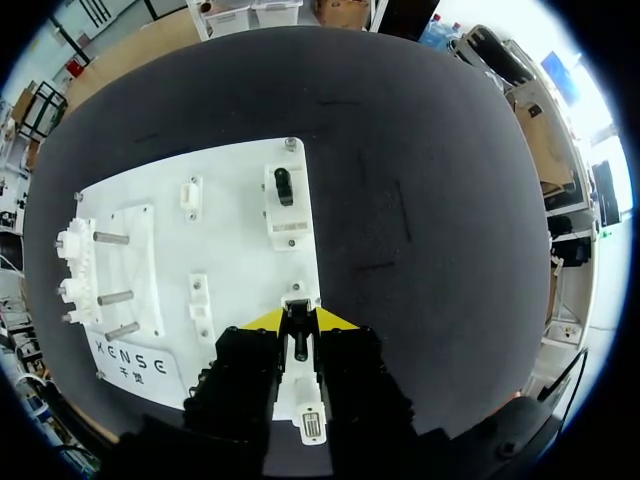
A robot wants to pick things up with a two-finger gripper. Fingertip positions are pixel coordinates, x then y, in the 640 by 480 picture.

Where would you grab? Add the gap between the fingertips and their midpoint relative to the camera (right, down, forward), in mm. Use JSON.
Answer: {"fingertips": [[176, 197], [212, 194]], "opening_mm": 34, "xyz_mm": [-93, -31, 152]}

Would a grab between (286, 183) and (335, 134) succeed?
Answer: No

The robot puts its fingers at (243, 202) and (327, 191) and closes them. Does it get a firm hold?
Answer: Yes

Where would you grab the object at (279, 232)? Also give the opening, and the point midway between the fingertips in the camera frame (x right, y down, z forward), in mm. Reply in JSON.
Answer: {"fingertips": [[255, 199], [314, 191]], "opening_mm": 39, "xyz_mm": [-15, -25, 136]}

